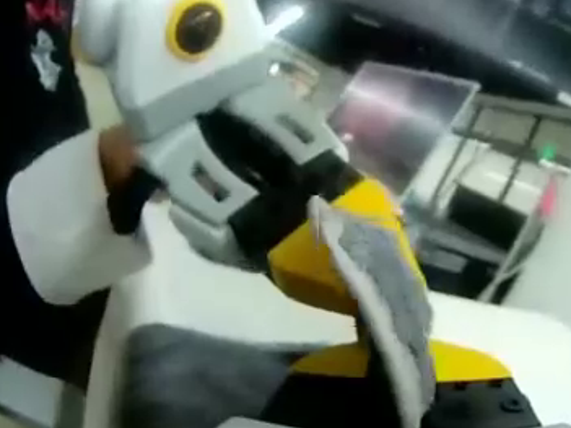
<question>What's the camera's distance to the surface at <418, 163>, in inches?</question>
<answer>19.8 in or so.</answer>
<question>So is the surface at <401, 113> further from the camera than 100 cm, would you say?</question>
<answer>no</answer>
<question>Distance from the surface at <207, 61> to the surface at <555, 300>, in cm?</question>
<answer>The distance is about 294.7 cm.</answer>
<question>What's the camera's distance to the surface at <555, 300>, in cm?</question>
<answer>Estimated at 205.4 cm.</answer>
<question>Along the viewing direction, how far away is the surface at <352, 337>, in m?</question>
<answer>I'd say 0.364 m.</answer>
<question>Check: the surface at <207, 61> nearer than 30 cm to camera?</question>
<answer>yes</answer>
